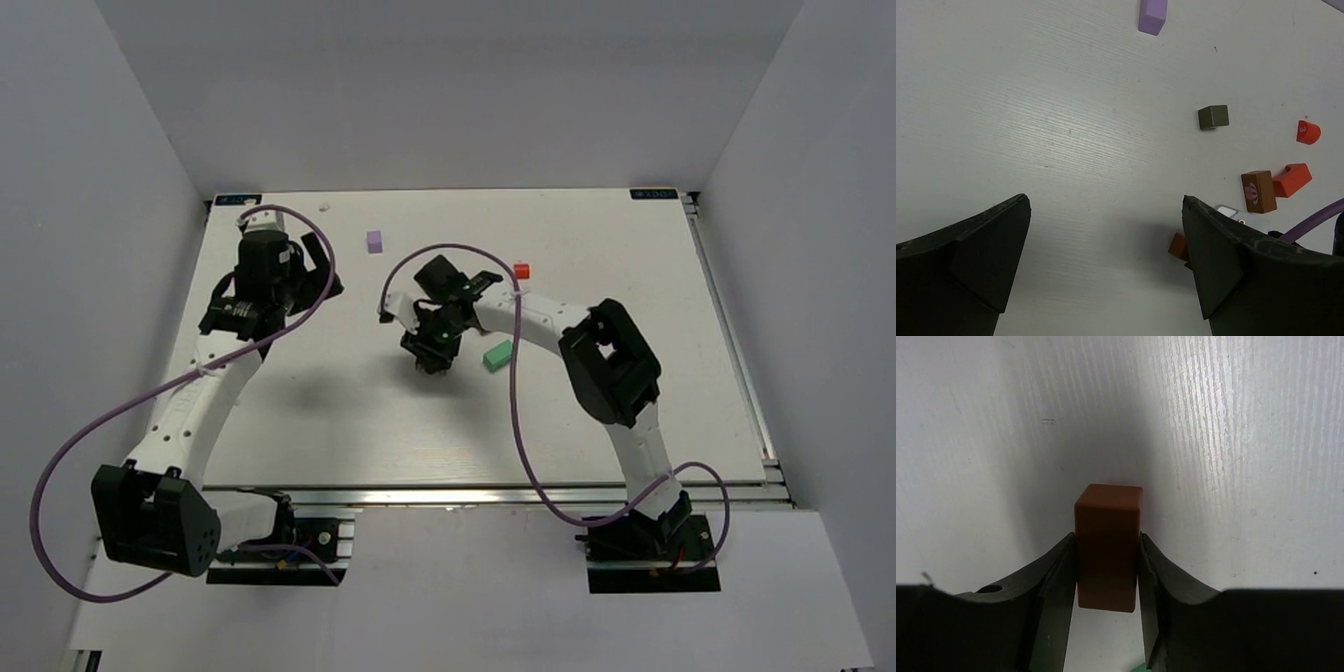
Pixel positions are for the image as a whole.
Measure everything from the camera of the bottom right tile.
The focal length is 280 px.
<question>What's the distance from the claw tips to the brown bar at (1108, 552)?
[1] 1.1 cm
[2] 4.1 cm
[3] 0.6 cm
[4] 2.1 cm</question>
<answer>4</answer>
